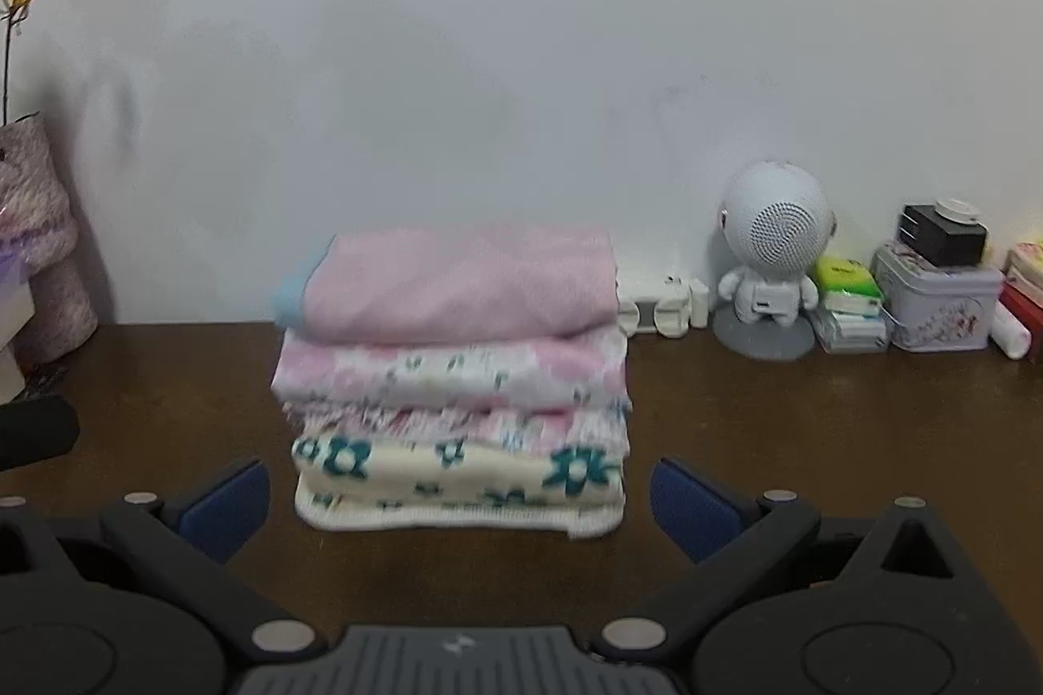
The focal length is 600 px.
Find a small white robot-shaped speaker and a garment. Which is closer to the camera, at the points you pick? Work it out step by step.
Small white robot-shaped speaker: pixel (776, 216), depth: about 35.4 cm
Garment: pixel (490, 282), depth: about 26.7 cm
Compare the depths: 26.7 < 35.4
Closer: garment
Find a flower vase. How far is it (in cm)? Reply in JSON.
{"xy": [4, 194], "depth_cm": 42.7}
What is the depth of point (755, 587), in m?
0.064
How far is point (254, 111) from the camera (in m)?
0.459
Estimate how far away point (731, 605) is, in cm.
6.1
